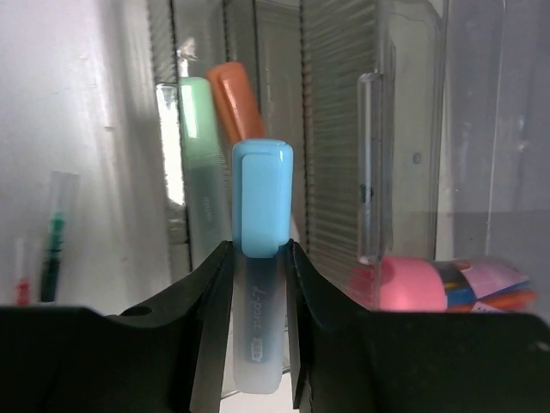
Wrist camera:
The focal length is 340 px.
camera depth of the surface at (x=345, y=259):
17.9 centimeters
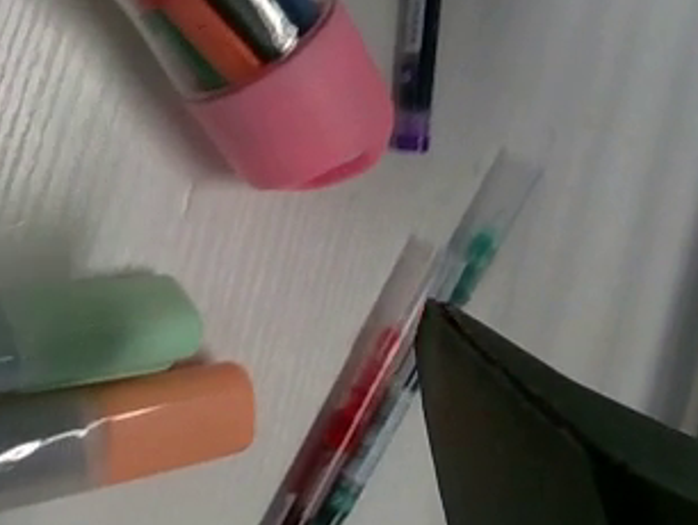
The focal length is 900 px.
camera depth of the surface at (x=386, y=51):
25.8 centimeters
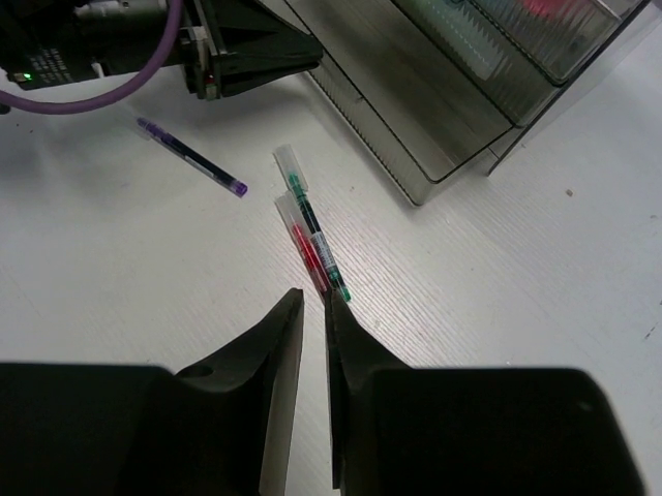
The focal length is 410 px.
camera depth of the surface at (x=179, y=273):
31.6 centimeters
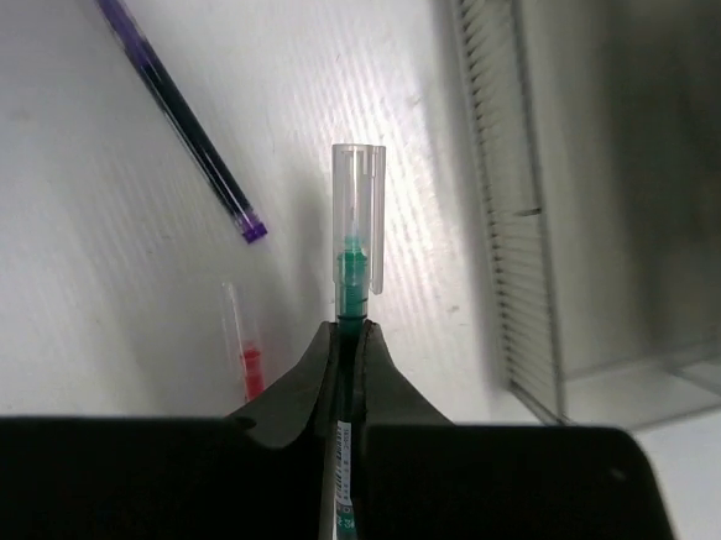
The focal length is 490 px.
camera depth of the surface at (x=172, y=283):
19.9 centimeters
